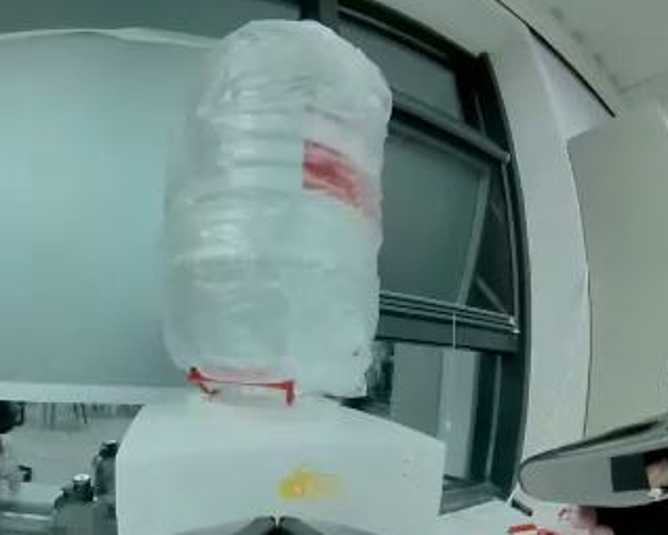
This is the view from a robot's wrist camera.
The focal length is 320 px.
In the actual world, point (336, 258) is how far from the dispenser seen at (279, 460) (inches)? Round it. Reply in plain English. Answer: The dispenser seen at (279, 460) lies at a distance from point (336, 258) of about 7 in.
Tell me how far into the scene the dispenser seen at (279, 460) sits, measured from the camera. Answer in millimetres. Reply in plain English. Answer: The estimated depth of the dispenser seen at (279, 460) from the camera is 197 mm.
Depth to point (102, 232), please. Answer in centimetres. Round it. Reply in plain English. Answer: Seen from the camera, point (102, 232) lies at a depth of 74 cm.
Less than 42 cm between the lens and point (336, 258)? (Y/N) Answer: Y
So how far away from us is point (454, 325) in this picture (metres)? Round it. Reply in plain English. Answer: Looking through the camera, point (454, 325) is about 1.09 m away.
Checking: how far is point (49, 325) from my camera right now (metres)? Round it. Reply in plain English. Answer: Seen from the camera, point (49, 325) lies at a depth of 0.61 m.
